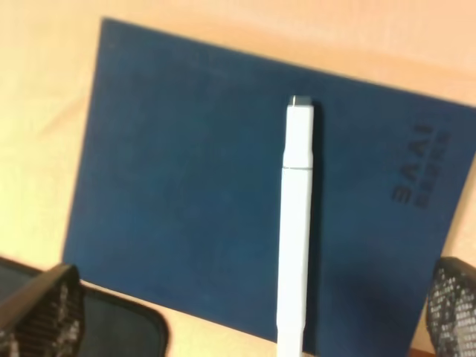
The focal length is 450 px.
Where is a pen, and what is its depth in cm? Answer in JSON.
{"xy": [296, 223], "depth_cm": 23.2}
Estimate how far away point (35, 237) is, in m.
0.29
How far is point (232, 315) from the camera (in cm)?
26.2
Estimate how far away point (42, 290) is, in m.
0.10
